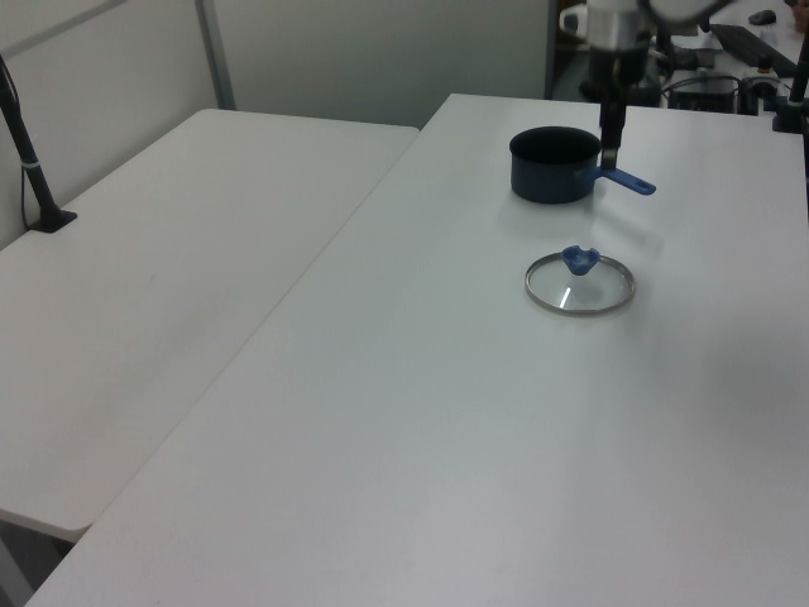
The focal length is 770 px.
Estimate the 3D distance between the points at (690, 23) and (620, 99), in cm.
18.2
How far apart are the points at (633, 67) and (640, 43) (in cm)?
3.4
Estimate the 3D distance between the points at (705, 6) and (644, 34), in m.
0.145
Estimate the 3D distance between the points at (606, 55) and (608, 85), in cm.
3.9
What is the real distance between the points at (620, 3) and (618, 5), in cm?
0.3
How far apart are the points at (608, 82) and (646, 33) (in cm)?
7.6
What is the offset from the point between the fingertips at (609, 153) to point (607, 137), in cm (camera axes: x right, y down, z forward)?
0.4, -3.1, 3.1
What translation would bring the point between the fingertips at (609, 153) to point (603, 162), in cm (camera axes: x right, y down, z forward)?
-2.0, 2.1, -4.3
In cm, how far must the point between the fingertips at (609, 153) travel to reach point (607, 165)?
5.6
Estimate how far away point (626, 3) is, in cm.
95.9
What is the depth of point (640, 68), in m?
1.025
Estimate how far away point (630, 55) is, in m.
1.011
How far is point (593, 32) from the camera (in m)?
1.001
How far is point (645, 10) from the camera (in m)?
0.878
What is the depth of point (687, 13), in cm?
85.2
